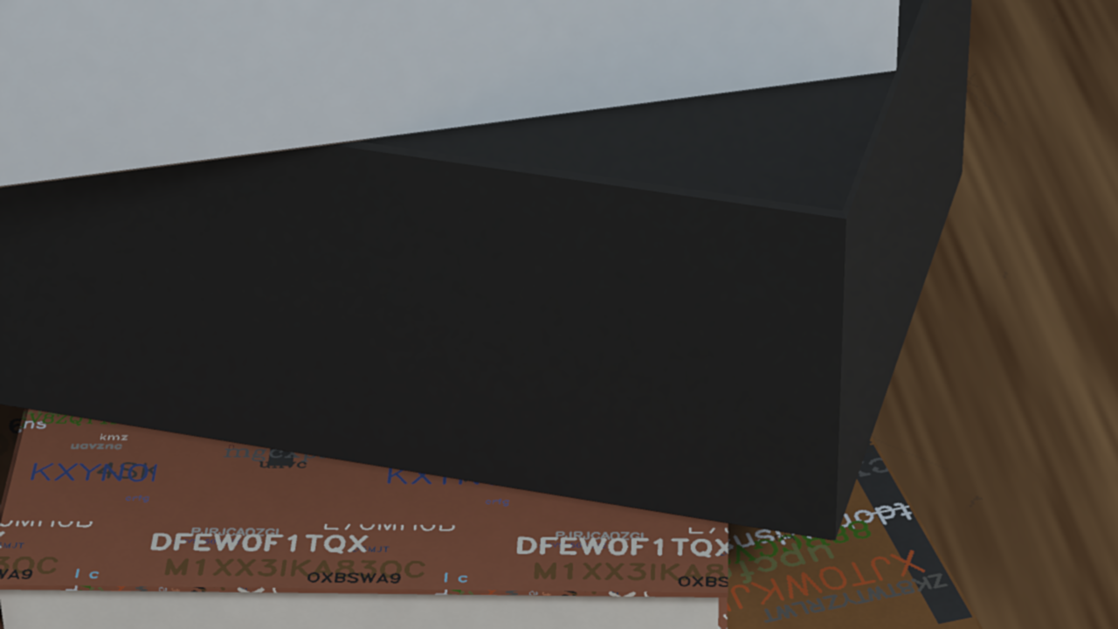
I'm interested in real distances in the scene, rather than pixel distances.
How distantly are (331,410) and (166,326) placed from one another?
3.0 centimetres

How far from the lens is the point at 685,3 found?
1.900 ft

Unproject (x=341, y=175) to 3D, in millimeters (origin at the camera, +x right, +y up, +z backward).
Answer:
(-34, 22, -586)

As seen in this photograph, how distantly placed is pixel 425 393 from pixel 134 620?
0.06 m

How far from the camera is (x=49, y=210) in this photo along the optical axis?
60.7cm

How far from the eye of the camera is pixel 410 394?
1.995 ft

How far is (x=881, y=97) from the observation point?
59.0 centimetres

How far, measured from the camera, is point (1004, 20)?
0.78 m

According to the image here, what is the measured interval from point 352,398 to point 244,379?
0.060 ft

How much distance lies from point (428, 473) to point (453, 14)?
0.08 m

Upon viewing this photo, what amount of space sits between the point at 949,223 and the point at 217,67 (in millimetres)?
202

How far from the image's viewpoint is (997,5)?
2.589ft

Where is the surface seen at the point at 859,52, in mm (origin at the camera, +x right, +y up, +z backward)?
(47, 41, -591)

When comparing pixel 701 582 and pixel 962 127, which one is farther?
pixel 962 127

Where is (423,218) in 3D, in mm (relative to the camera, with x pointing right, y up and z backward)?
(-21, 15, -587)

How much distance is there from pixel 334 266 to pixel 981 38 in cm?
22.5

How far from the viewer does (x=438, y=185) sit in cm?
58.2

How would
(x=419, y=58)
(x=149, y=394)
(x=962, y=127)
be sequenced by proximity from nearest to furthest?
(x=419, y=58) → (x=149, y=394) → (x=962, y=127)

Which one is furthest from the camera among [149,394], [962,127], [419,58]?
[962,127]

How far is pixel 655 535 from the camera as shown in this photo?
604 millimetres

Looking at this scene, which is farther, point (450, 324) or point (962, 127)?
point (962, 127)

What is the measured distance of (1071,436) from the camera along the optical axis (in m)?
0.67
